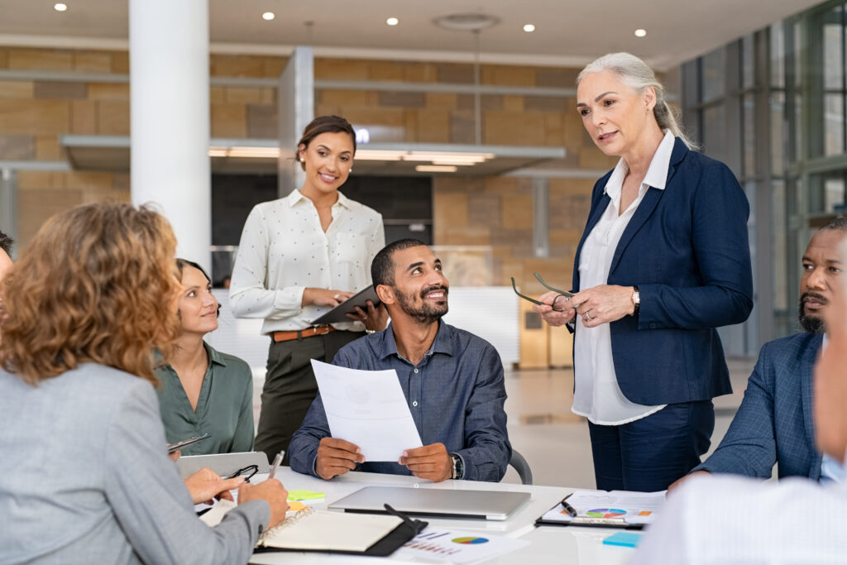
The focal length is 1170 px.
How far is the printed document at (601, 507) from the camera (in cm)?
231.6
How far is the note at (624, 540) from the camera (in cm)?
207.2
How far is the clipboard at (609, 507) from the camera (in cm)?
233.5
